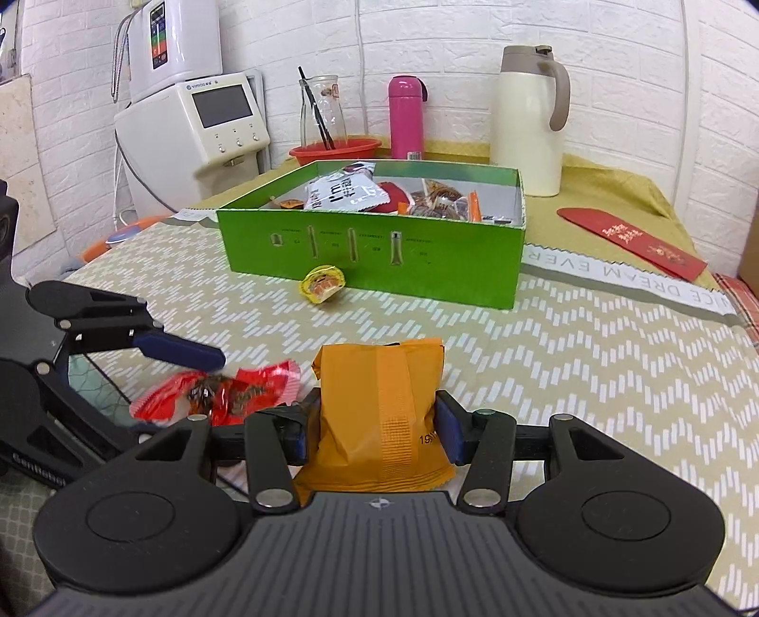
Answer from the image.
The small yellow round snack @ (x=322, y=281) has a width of 3.6 cm.
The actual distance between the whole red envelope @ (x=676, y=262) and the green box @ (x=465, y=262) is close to 30.5 cm.
